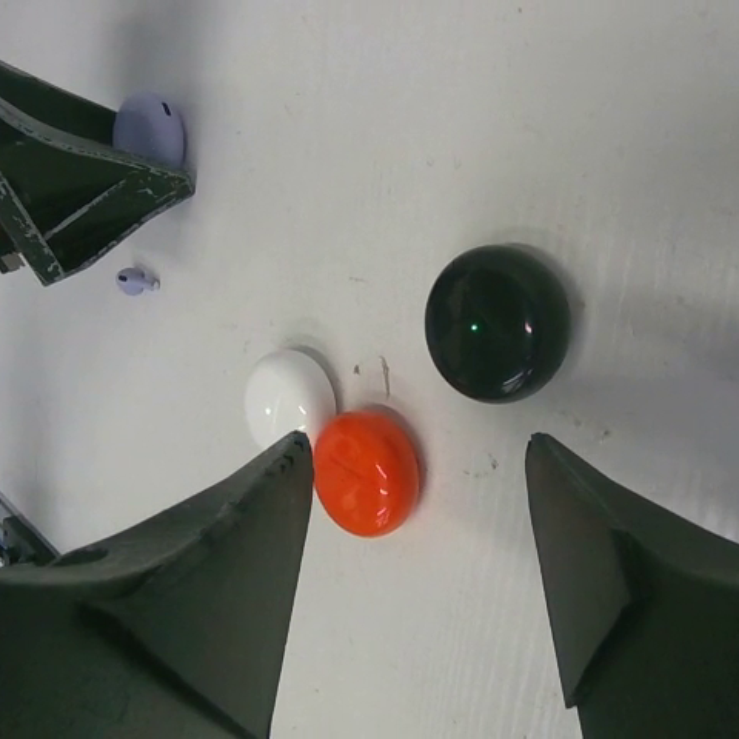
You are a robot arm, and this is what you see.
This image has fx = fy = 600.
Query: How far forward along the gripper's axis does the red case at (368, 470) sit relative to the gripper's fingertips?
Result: 3 cm ahead.
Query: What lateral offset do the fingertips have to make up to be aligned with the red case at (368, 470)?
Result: 2 cm to the left, roughly.
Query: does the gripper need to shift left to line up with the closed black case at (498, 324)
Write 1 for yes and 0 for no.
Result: 0
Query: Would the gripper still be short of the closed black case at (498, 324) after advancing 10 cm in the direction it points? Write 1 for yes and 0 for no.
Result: 0
